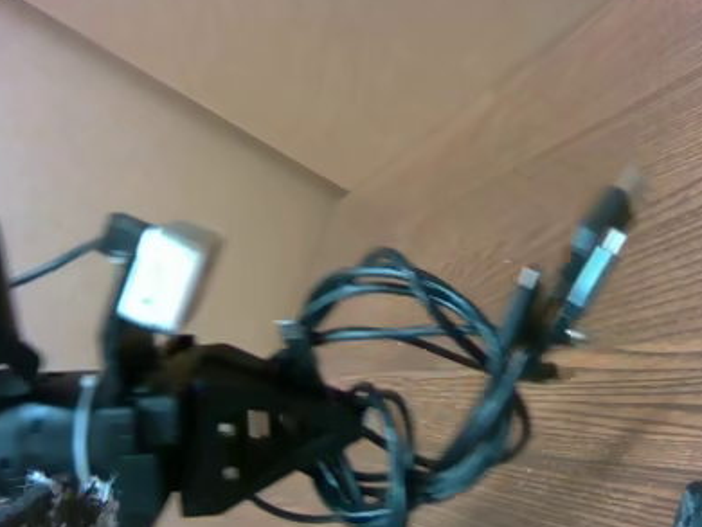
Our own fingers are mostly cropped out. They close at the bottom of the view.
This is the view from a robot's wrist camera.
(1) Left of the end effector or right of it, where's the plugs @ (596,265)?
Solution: right
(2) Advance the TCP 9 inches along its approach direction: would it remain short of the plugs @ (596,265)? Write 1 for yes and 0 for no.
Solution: 0
